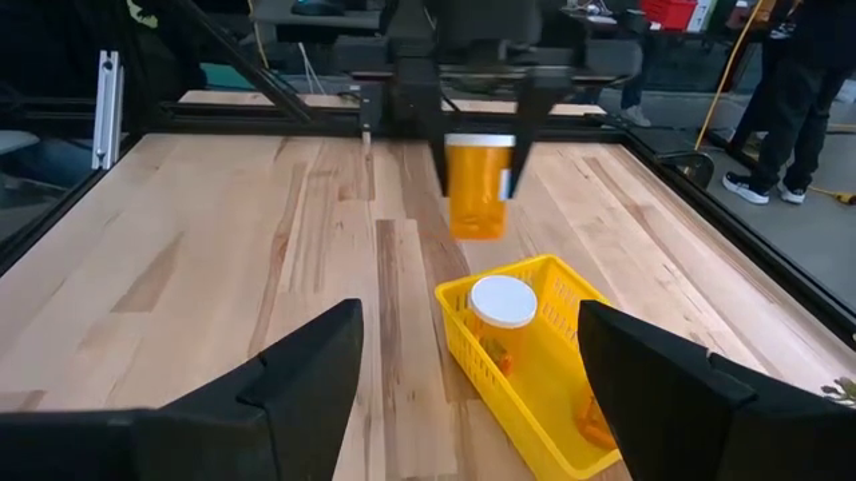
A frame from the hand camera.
* **required jaw opening for the white cap @ (503, 299):** 1.8 in
* **the orange bottle @ (476, 151) actual length:** 2.6 in
* **the orange bottle @ (476, 151) est. width:** 1.5 in
* **the basket @ (527, 421) to the orange bottle @ (476, 151) straight line:** 6.3 in
